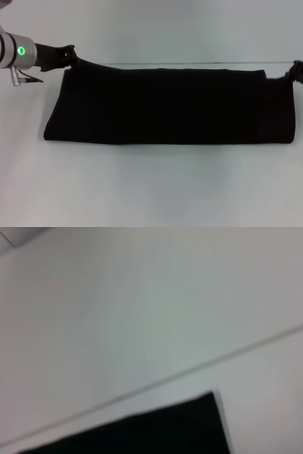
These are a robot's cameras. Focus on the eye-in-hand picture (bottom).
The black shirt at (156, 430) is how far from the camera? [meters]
0.302 m

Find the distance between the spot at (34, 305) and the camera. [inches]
22.4 in

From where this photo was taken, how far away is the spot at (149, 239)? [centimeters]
51.3 cm

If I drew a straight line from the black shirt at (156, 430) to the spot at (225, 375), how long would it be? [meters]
0.092 m

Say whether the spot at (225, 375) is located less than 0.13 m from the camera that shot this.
No

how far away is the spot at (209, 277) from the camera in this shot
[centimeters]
39.3 cm

